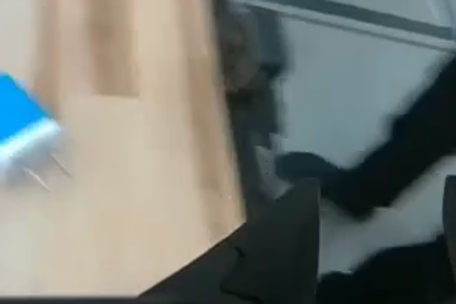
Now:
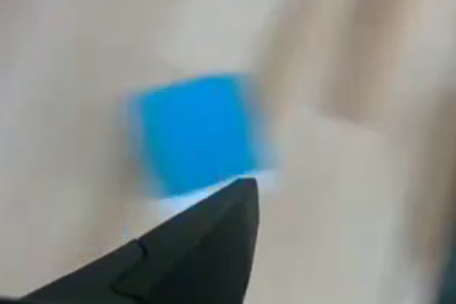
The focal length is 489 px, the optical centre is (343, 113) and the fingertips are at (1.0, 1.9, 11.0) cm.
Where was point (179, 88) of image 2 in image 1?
out of view
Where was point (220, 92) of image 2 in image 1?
[5, 82]
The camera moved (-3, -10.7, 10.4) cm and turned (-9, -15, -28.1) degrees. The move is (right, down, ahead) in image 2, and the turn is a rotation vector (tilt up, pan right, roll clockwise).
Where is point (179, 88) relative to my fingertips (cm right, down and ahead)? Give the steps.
Same point in image 1: out of view, so can't triangulate
Estimated depth ~ 14.5 cm
Right of the camera = (x - centre x) * depth / focal length = (179 - 343) * 14.5 / 489 = -4.9 cm
Down from the camera = (y - centre y) * depth / focal length = (88 - 113) * 14.5 / 489 = -0.7 cm
Offset = (right, down, depth) - fingertips = (-4.9, -0.7, 14.5) - (1.0, 1.9, 11.0) = (-5.9, -2.6, 3.5) cm
Is that point where the fingertips would close? no
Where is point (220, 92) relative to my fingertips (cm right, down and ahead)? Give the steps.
Same point in image 1: (5, 82)
Lens distortion: small
With the camera's turn undone = (5, 82) rotated by (9, 15, 28.1) degrees = (220, -101)
Parallax in y = -101 - 92 = -193 px
Pixels from centre = -101 - 113 = -214 px
Depth = (focal length * move down - pixels from centre * move ahead) / parallax = (489 * (-10.7) - (-214) * 10.4) / (-193) = (-5232.3 - (-2225.6)) / (-193) = -3006.7 / (-193) = 15.6 cm
Right of the camera = (x - centre x) * depth / focal length = (220 - 343) * 15.6 / 489 = -3.9 cm
Down from the camera = (y - centre y) * depth / focal length = (92 - 113) * 15.6 / 489 = -0.7 cm
Offset = (right, down, depth) - fingertips = (-3.9, -0.7, 15.6) - (1.0, 1.9, 11.0) = (-4.9, -2.6, 4.6) cm
Is that point where the fingertips would close? no
